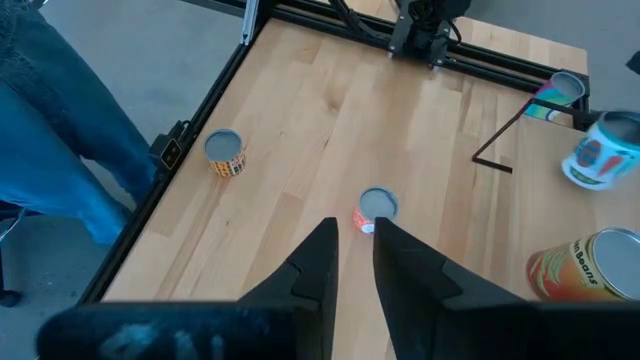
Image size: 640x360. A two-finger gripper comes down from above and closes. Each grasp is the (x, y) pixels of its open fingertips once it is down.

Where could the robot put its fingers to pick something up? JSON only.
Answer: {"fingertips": [[203, 163], [249, 147]]}

